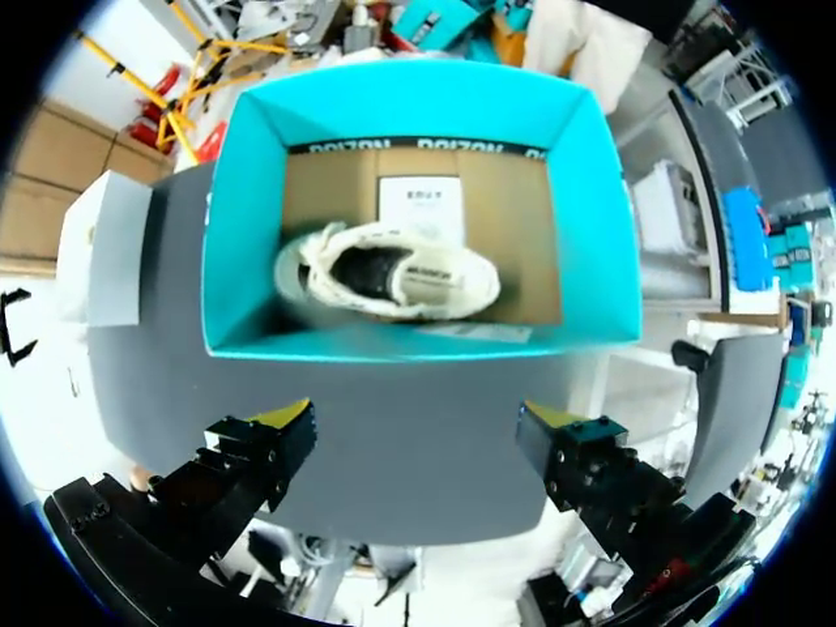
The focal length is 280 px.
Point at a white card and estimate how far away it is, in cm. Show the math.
Pixel: (425, 205)
Edges: (379, 210), (463, 210)
Span in the image = 463 - 379 = 84 px
Physical span ≈ 11.0 cm
Depth = focal length · physical span / span in the image = 280 · 11.0 / 84 = 36.7 cm
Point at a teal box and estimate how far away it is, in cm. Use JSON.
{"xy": [282, 114], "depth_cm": 24.7}
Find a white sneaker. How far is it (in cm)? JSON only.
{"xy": [375, 268], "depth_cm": 27.1}
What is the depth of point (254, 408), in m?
0.346
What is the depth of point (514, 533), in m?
0.359
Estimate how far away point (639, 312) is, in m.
0.196
